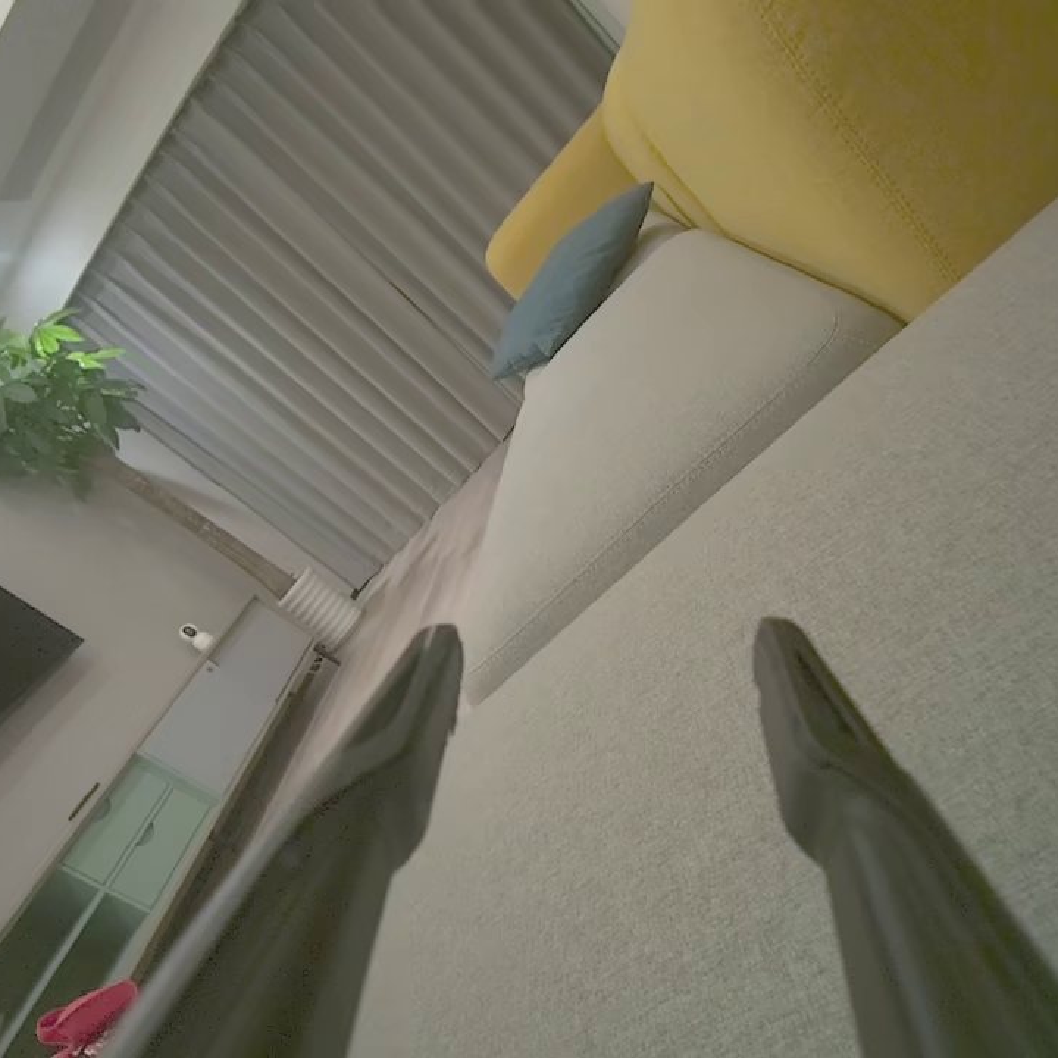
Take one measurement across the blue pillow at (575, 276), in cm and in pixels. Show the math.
Actual span ~ 52.1 cm
Endpoints: (510, 375), (635, 188)
Apparent span = sqrt((635 - 510)**2 + (375 - 188)**2) = 225 px
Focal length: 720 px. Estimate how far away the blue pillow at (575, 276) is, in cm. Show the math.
Distance = focal length * actual span / apparent span = 720 * 52.1 / 225 = 166.7 cm
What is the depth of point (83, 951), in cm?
201.0
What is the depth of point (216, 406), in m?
3.914
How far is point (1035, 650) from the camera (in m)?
0.211
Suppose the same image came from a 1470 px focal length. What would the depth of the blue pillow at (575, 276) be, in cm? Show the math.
Distance = focal length * actual span / apparent span = 1470 * 52.1 / 225 = 340.4 cm
